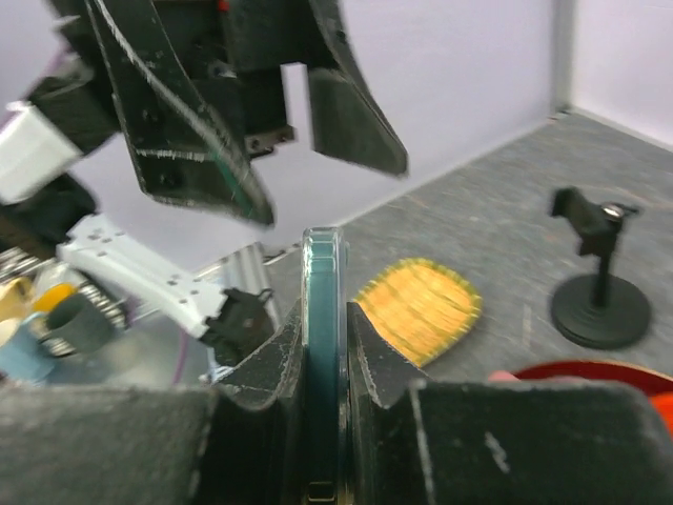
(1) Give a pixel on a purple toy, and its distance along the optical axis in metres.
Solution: Not in the image
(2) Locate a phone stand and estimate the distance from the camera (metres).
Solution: (599, 285), 0.478 m
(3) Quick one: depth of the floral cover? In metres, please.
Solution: Not in view
